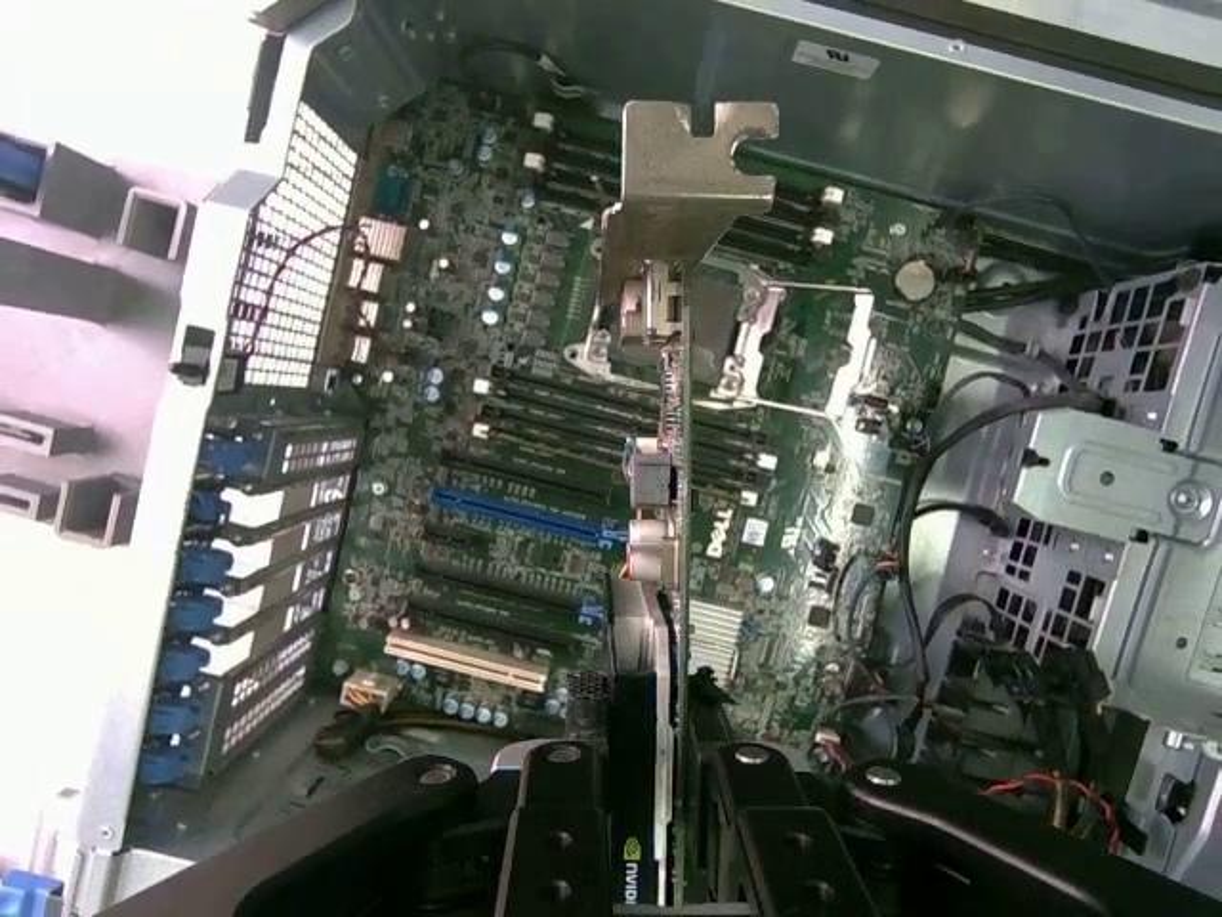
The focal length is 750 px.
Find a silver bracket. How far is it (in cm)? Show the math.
Pixel: (1100, 476)
Opposite edges: (1107, 538), (1135, 427)
Apparent span = √((1135 − 1107)² + (538 − 427)²) = 114 px
True span ≈ 4.8 cm
Distance = focal length × true span / apparent span = 750 × 4.8 / 114 = 31.6 cm
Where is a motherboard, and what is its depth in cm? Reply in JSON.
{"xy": [506, 409], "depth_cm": 38.9}
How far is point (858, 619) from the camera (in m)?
0.398
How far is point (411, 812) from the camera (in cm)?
9.7
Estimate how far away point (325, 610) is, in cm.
40.2
